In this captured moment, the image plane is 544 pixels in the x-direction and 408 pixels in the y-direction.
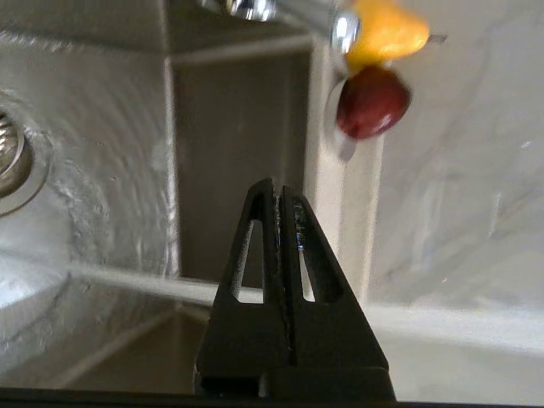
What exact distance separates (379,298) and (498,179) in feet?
0.760

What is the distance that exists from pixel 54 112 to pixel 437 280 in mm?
534

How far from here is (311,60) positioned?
430 millimetres

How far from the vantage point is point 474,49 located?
0.463 metres

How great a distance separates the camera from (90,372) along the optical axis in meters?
0.419

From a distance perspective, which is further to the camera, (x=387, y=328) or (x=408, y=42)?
(x=387, y=328)

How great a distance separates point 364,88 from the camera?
447 millimetres

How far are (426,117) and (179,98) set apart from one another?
33.5 cm

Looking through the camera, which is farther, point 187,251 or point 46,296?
point 187,251

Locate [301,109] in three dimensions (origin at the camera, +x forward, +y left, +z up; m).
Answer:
(0.446, -0.034, 0.113)

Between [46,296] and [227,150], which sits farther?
[227,150]

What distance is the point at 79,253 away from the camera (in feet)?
1.362

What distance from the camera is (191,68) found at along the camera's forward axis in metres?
0.500

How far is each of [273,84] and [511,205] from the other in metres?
0.325

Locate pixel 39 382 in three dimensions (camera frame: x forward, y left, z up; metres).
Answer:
(0.373, 0.252, -0.194)

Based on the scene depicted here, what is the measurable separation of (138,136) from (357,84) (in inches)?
11.30

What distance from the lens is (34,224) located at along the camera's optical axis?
375 millimetres

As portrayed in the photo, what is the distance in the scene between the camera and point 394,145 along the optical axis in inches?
20.61

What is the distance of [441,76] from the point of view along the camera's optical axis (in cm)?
48.5

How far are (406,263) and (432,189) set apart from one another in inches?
4.43

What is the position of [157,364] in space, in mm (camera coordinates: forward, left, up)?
(458, 148, -207)
